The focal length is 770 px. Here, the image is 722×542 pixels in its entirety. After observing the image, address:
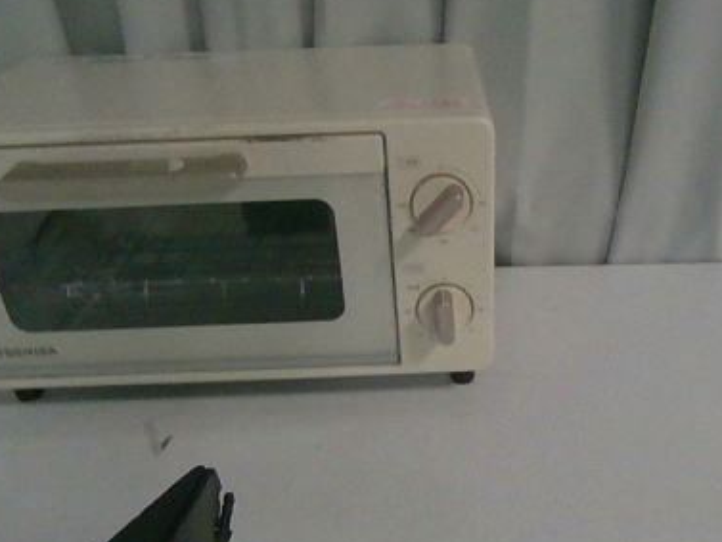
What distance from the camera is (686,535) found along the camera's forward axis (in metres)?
0.400

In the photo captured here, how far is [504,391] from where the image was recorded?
0.522 m

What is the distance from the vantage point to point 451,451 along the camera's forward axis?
0.474 metres

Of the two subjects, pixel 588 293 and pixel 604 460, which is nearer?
pixel 604 460

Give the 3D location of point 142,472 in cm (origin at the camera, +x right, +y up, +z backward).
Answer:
(-13.4, -12.5, -48.0)

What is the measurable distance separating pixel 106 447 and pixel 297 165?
0.231 m

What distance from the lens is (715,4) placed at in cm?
48.8

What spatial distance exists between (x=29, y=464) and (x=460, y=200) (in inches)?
12.52

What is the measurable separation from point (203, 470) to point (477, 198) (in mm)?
340

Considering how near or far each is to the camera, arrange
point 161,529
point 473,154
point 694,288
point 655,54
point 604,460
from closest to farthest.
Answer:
point 161,529, point 473,154, point 604,460, point 655,54, point 694,288

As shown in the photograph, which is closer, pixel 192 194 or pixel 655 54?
pixel 192 194

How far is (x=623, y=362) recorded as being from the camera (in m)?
0.543

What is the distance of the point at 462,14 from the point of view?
1.690 ft

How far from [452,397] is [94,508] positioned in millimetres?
233

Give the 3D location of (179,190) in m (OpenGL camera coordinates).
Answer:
(-0.090, 0.040, -0.392)

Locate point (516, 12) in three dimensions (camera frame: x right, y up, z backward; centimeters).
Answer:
(10.5, 17.4, -51.2)

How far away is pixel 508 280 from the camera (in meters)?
0.656

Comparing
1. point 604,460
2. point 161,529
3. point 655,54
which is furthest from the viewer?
point 655,54

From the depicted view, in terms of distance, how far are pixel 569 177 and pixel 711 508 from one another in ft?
0.862

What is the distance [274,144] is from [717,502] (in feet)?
1.055

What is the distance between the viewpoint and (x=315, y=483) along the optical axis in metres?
0.459

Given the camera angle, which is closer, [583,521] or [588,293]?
[583,521]

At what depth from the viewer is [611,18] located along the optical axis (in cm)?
51.2
